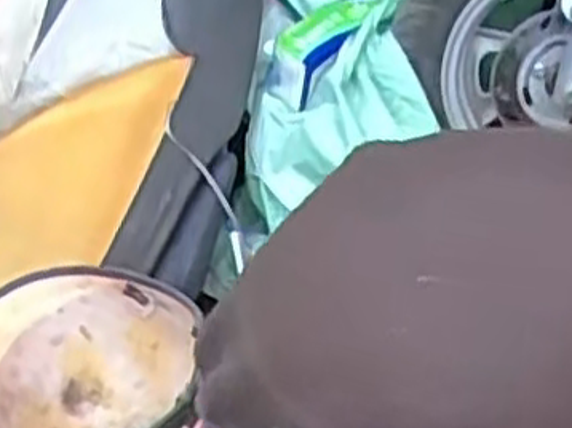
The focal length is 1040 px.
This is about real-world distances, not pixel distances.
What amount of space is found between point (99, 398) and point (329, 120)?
35.6 centimetres

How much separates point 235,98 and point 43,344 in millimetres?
319

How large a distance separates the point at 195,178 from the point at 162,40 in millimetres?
139

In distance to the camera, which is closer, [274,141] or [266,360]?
[266,360]

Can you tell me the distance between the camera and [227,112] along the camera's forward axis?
3.554 ft

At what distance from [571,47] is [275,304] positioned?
62.6 centimetres

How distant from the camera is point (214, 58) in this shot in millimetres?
1070

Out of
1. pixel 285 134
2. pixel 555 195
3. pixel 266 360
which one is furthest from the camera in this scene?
pixel 285 134

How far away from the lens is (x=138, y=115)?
101.4 cm

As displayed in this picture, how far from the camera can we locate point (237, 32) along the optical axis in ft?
3.55

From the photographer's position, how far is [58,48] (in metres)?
1.11

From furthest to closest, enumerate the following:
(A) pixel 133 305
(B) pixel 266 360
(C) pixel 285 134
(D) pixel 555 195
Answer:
(C) pixel 285 134
(A) pixel 133 305
(D) pixel 555 195
(B) pixel 266 360

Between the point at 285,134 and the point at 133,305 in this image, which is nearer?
the point at 133,305

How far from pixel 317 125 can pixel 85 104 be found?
0.24 m

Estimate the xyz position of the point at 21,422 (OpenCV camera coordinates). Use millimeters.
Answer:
(-243, 192, 956)

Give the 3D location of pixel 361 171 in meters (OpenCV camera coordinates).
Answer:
(0.051, -0.028, 0.695)

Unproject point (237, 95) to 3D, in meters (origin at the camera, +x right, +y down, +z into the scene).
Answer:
(-0.051, -0.124, 1.090)

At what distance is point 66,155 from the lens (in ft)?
3.49

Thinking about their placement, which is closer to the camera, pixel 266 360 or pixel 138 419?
pixel 266 360

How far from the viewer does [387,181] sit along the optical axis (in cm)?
69.0

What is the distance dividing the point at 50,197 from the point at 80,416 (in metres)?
0.22

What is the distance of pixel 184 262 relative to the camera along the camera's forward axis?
3.520ft

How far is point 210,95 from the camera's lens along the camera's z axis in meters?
1.07
